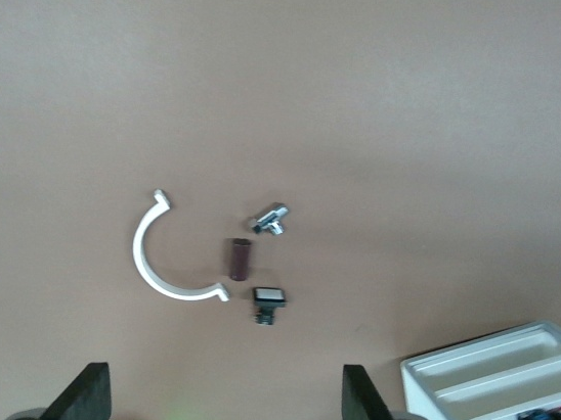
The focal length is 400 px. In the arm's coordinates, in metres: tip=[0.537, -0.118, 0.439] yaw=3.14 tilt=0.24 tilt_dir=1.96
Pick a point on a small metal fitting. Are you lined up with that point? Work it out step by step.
Small metal fitting: pixel (269, 222)
Where the gripper would land: (216, 189)
Gap right in the image ≈ 0.077 m
Gap up in the image ≈ -0.048 m
Image right, in the arm's axes = (cos(yaw), sin(yaw)) = (cos(3.14), sin(3.14)) = (-1.000, 0.002)
Image up, in the arm's axes = (-sin(yaw), cos(yaw)) = (-0.002, -1.000)
Move = gap right × image right + gap up × image up = 0.077 × (-1.000, 0.002) + (-0.048) × (-0.002, -1.000) = (-0.077, 0.048) m
Goal = tip + move = (0.537, -0.118) + (-0.077, 0.048) = (0.460, -0.070) m
Distance to move = √((-0.077)² + 0.048²) = 0.091 m
Lined up (within 0.02 m)? 0.091 ≥ 0.02, so no
